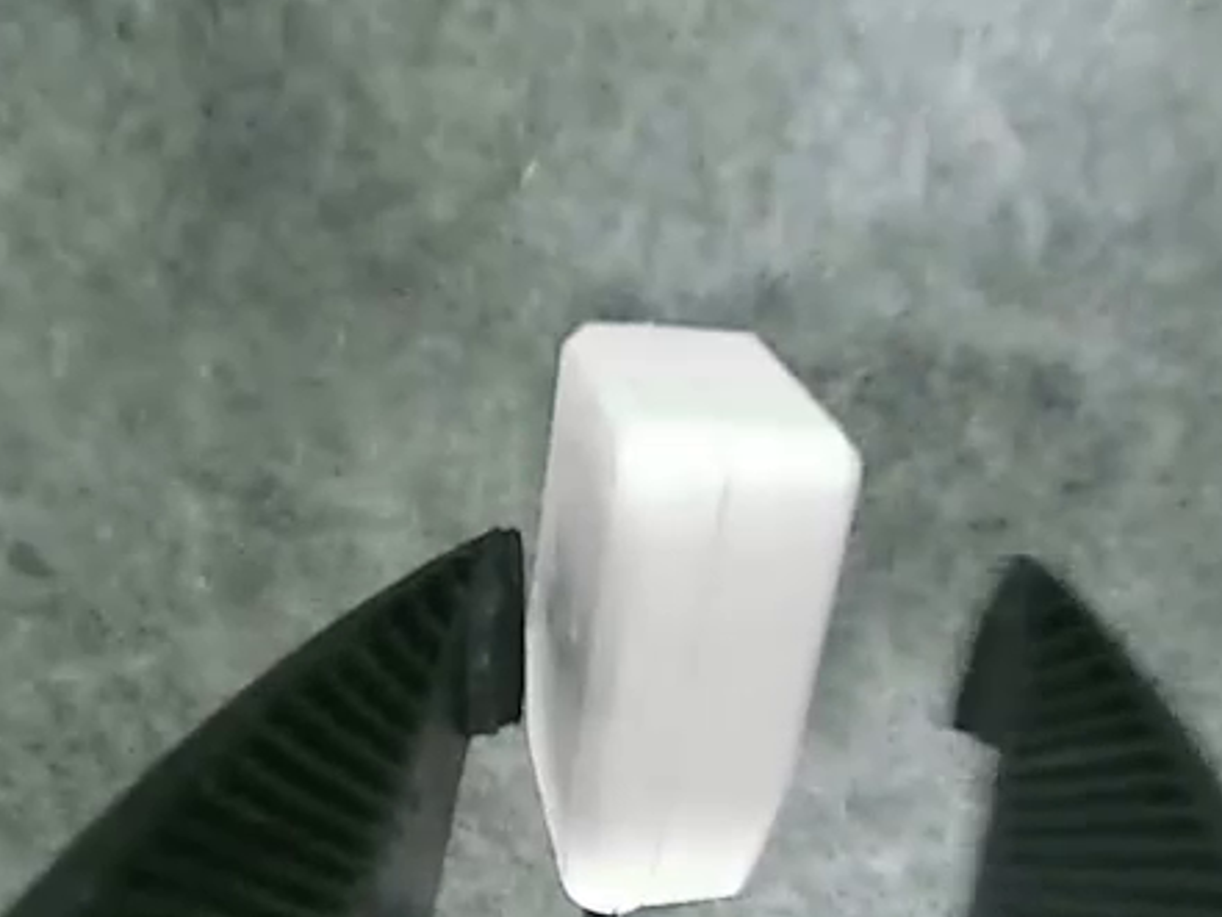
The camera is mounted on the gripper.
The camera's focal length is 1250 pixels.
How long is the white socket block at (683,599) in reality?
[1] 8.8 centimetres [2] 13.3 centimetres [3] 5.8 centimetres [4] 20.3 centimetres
[3]
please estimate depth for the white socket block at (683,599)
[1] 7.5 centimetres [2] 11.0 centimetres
[2]
